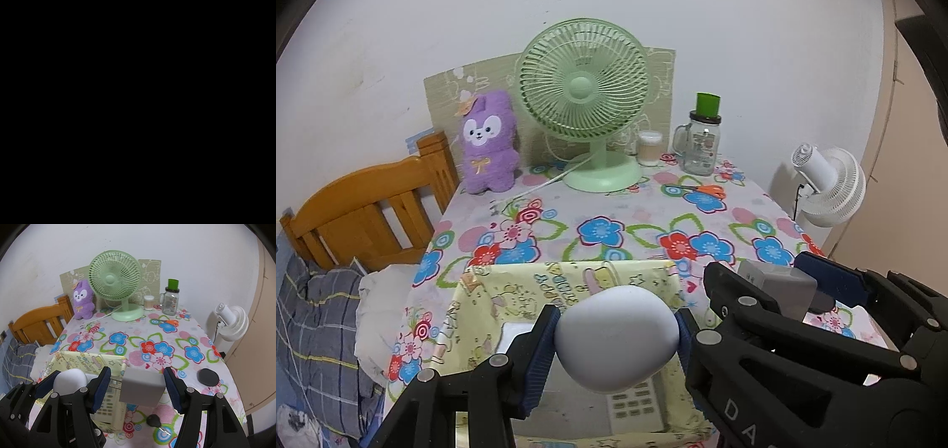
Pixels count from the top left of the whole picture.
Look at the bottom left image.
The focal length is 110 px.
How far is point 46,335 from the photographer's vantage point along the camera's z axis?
26.05 inches

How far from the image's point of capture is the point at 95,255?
39.3cm

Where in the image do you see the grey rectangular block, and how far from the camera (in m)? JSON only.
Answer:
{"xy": [141, 389], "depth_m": 0.101}

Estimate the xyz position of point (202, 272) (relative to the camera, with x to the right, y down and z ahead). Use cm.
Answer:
(41.6, -44.3, 47.1)

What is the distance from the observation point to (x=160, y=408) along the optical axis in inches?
8.61

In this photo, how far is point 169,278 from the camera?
20.36 inches

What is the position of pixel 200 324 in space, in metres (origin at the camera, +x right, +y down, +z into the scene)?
(0.528, -0.148, 0.757)

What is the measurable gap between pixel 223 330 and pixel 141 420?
0.770m

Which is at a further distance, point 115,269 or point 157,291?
point 157,291

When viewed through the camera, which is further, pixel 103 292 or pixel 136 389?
pixel 103 292

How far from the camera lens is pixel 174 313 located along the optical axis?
1.691 ft

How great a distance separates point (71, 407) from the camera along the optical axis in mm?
59

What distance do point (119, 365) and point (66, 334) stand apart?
393 millimetres

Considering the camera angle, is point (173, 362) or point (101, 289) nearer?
point (173, 362)

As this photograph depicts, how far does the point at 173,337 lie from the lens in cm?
40.1

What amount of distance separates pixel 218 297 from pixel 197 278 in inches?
10.46

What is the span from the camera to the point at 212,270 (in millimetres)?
448

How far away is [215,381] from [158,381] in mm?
259
